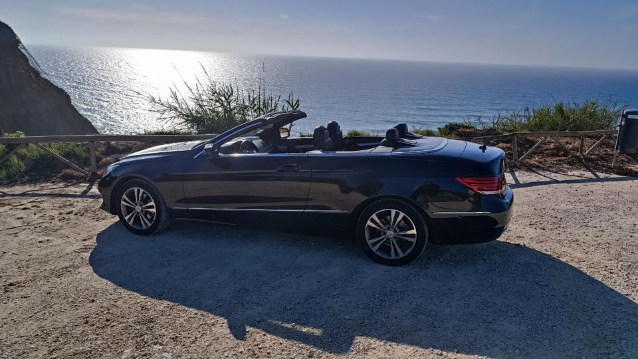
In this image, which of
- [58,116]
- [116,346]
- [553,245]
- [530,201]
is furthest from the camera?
[58,116]

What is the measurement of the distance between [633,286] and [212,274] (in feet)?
13.7

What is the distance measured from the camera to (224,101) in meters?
12.0

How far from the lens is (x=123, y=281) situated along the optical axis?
4656mm

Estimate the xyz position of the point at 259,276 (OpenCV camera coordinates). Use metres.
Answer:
(-0.61, 0.99, 4.73)

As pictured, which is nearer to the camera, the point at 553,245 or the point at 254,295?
the point at 254,295

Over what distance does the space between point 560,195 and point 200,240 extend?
603cm

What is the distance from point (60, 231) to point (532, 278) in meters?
5.85

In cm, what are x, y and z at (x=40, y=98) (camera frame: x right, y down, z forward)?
(-1252, -363, 2073)

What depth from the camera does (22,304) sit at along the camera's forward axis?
421 cm

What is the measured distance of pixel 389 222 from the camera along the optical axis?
4805 mm

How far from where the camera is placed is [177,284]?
4.57 m

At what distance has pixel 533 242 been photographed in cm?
568

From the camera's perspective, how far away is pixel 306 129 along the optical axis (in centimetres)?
3684

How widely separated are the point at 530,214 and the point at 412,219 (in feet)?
9.92

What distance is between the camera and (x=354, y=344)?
3.56m

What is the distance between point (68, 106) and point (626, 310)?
23178mm

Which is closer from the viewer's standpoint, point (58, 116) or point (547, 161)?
point (547, 161)

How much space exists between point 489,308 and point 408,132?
2.44 metres

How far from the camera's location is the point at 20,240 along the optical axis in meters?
5.87

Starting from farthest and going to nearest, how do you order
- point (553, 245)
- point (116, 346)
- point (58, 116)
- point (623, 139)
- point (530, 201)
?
point (58, 116) > point (623, 139) > point (530, 201) > point (553, 245) > point (116, 346)

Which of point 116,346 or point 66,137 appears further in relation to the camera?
point 66,137

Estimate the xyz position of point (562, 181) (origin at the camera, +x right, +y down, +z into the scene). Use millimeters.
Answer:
(4742, 32, 8969)
